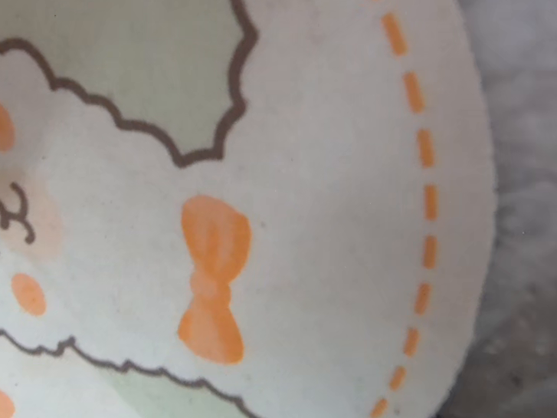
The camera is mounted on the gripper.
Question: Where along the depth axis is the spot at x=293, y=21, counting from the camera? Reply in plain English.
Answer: I'd estimate 7.6 cm.

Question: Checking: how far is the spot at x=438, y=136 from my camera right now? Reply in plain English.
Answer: Depth: 7.9 cm.

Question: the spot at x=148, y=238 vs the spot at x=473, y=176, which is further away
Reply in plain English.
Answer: The spot at x=148, y=238.

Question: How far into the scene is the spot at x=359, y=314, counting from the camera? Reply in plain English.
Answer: Approximately 9.8 cm.

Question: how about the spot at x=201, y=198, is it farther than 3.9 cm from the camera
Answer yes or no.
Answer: Yes

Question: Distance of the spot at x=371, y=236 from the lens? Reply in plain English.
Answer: Around 9.0 cm.

